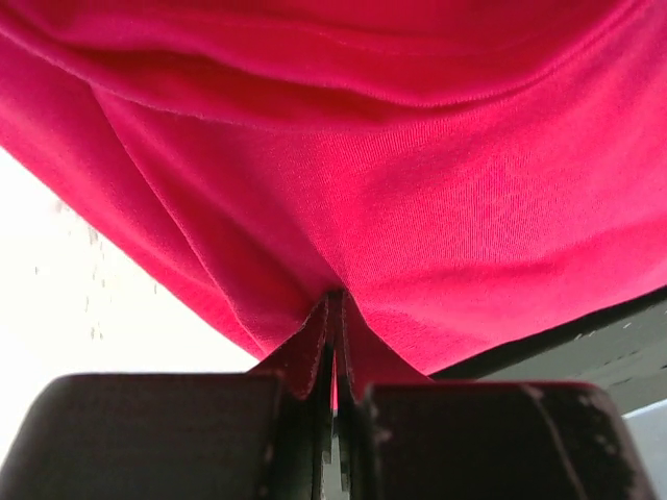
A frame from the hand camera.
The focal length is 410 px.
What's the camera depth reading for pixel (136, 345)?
Approximately 155 mm
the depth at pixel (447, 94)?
Approximately 96 mm
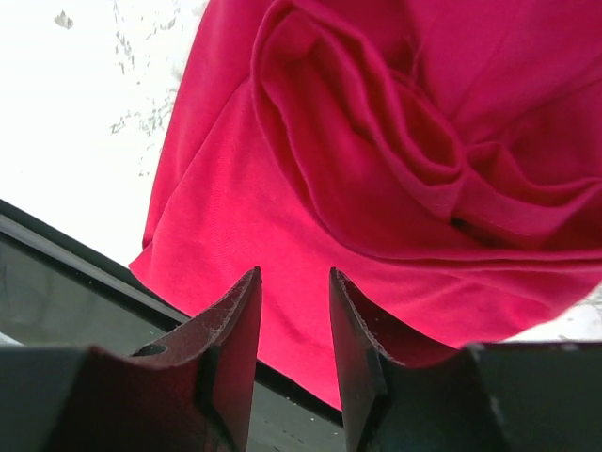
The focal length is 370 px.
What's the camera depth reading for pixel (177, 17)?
Approximately 166 mm
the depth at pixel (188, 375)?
Approximately 53 mm
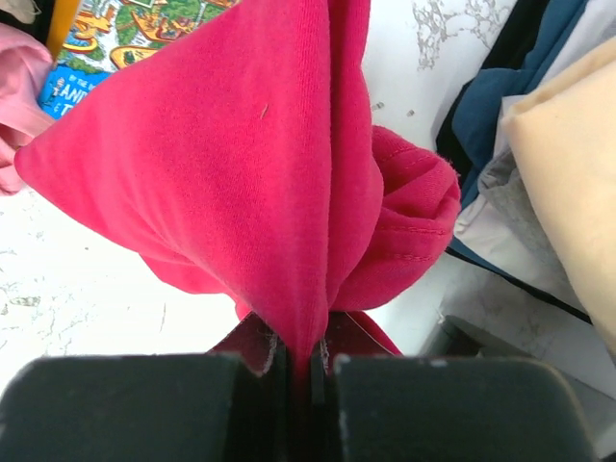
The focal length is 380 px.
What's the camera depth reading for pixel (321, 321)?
Approximately 88 mm
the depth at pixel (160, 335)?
Approximately 316 mm
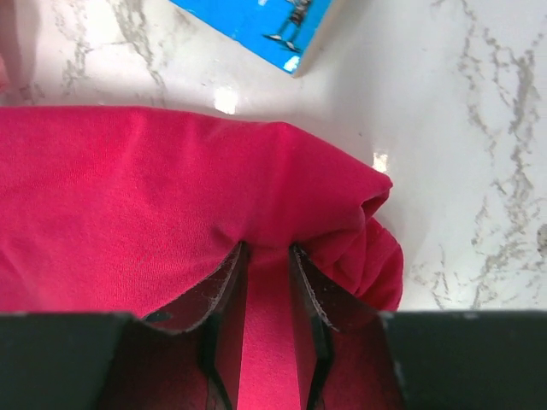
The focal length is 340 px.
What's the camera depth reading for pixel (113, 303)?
Approximately 153 mm
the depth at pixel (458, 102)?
Approximately 123 mm
